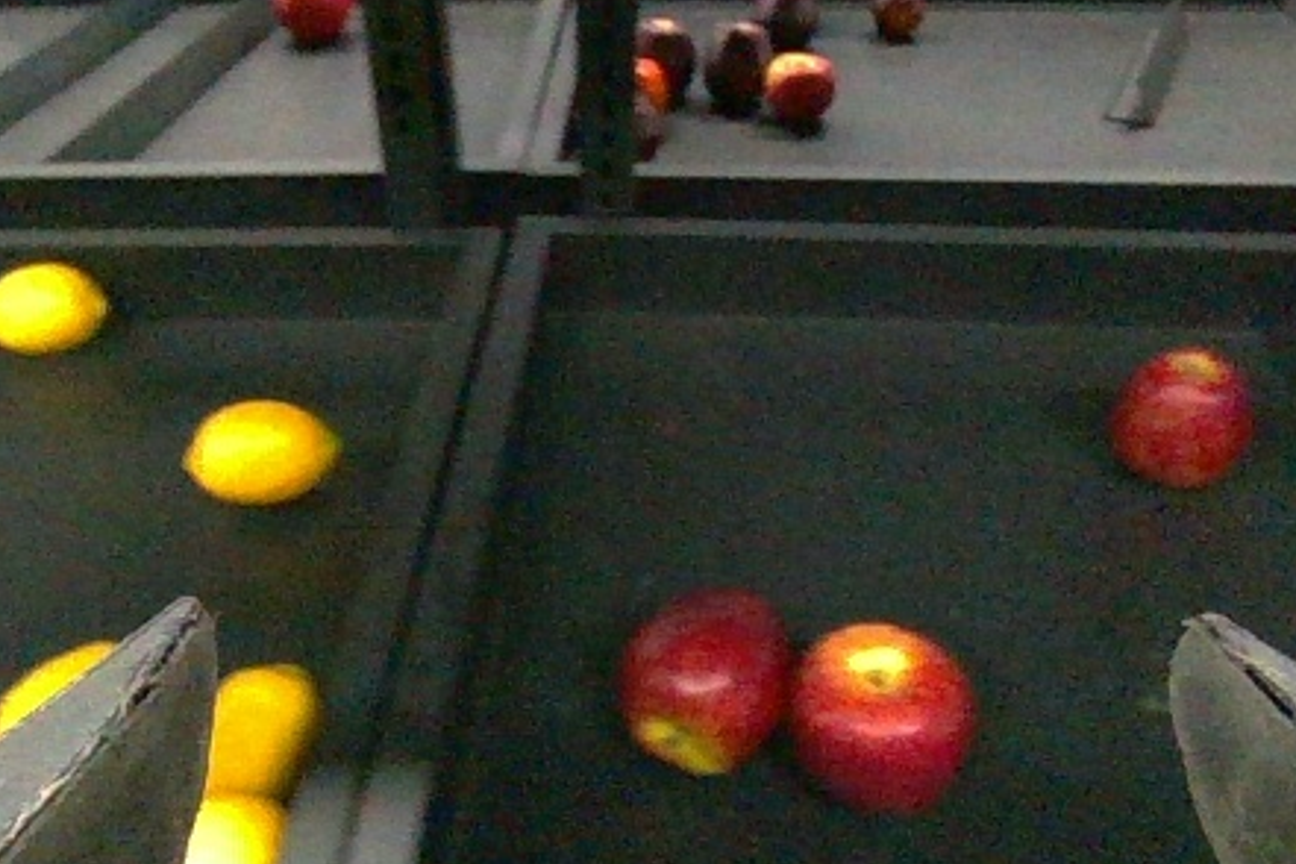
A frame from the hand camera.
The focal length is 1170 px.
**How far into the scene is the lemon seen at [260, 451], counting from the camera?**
72.8cm

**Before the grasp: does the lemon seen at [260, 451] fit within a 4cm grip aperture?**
no

